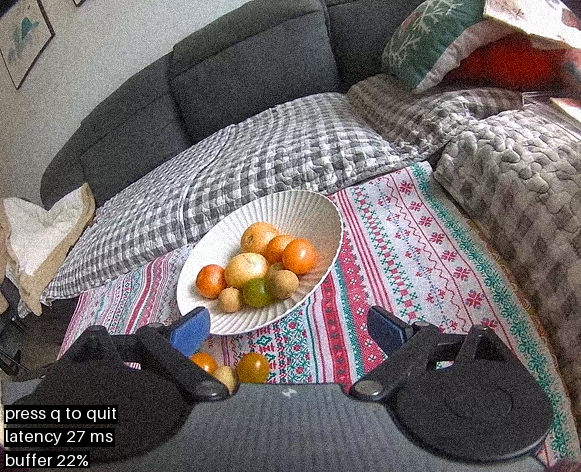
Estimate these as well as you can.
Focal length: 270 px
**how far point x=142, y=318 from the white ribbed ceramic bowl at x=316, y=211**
0.300 m

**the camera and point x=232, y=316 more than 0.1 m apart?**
yes

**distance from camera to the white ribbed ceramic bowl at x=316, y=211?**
0.314 m

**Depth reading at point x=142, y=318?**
0.359 m

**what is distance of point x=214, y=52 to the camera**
0.699 m

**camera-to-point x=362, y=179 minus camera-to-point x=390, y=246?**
0.072 m

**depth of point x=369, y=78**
0.645 m

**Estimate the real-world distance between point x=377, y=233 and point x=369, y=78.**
0.606 m

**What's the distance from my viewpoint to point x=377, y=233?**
0.285 m

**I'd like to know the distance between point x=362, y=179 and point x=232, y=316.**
0.232 m

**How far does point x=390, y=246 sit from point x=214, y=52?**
0.849 m

